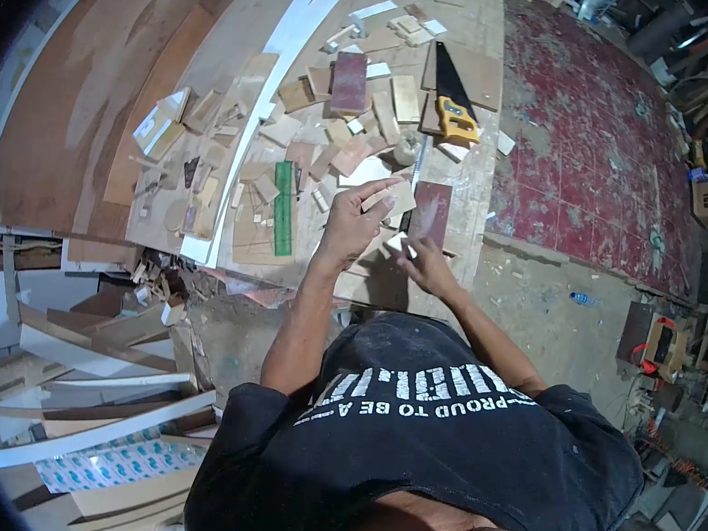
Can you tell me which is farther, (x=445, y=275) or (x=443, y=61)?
(x=443, y=61)

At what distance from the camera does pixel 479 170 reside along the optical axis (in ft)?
2.336

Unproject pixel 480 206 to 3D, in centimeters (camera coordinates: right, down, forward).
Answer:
(34.5, -16.6, 71.2)

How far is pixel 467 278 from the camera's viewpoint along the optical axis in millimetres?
728

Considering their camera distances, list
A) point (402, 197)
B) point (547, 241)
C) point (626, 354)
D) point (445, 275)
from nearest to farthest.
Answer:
point (402, 197) → point (445, 275) → point (547, 241) → point (626, 354)

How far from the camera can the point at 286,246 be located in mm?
724

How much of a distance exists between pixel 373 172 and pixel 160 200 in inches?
26.96

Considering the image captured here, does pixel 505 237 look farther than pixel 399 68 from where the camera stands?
Yes

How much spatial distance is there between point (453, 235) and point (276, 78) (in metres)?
0.704

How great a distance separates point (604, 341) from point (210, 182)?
2.476 metres

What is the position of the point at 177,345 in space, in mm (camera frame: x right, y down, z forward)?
(-1104, 481, 1453)

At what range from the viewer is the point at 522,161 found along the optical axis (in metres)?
1.262

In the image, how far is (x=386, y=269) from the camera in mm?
726

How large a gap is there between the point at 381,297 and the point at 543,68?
6.273ft

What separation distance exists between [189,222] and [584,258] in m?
1.966

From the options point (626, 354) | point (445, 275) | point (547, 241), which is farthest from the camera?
point (626, 354)

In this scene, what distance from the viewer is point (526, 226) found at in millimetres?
1291

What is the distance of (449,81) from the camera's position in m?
0.679

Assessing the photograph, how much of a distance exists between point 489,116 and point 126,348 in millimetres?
2010

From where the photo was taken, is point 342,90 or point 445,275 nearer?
point 445,275

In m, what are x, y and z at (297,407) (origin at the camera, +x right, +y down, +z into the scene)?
(-0.077, 0.183, 0.330)

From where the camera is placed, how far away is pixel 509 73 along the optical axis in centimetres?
122.9

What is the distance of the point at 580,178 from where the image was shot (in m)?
1.262
